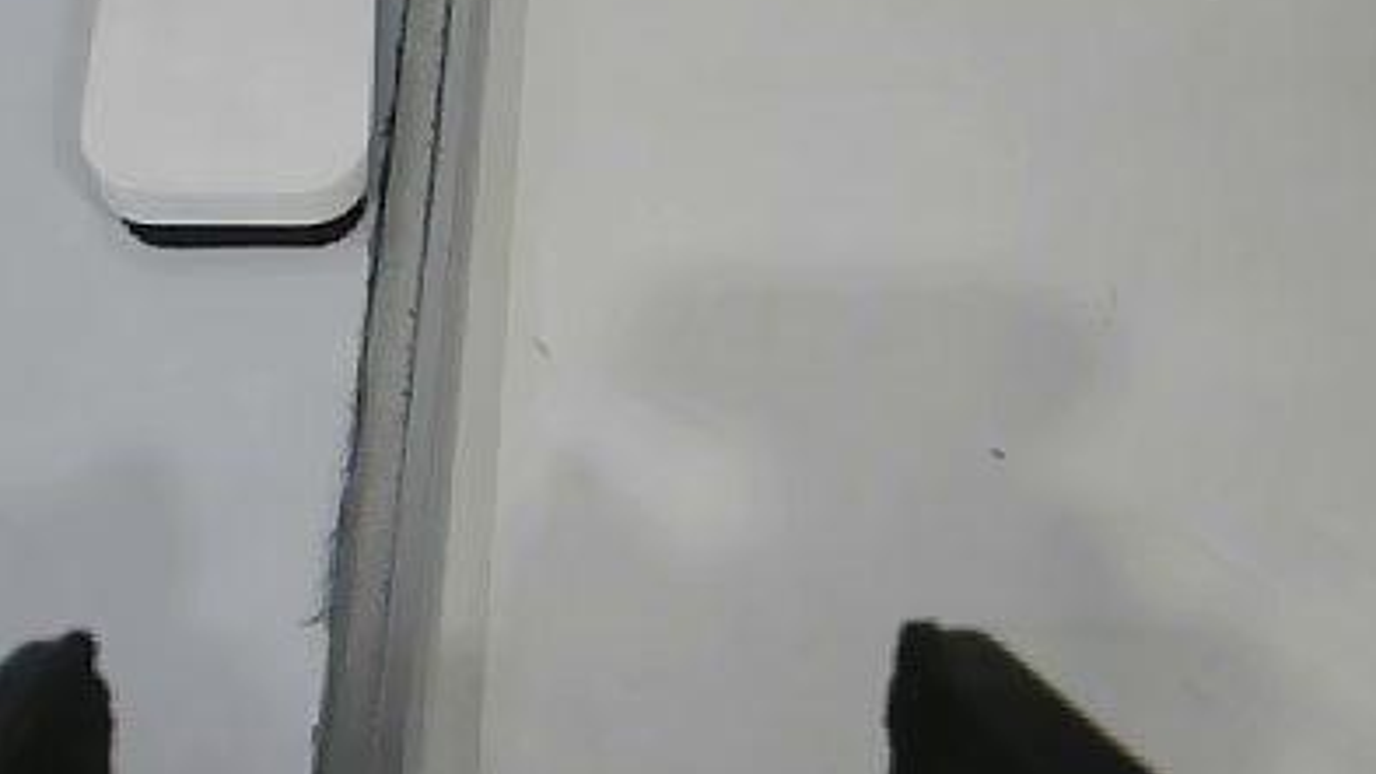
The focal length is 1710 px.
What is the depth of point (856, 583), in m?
0.338
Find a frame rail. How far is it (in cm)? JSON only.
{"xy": [414, 309], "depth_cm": 36.3}
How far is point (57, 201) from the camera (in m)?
0.376
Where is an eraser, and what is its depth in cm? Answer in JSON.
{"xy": [236, 22], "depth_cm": 37.0}
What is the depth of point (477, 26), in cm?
42.3
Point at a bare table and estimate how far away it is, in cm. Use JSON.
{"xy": [1062, 131], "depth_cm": 40.9}
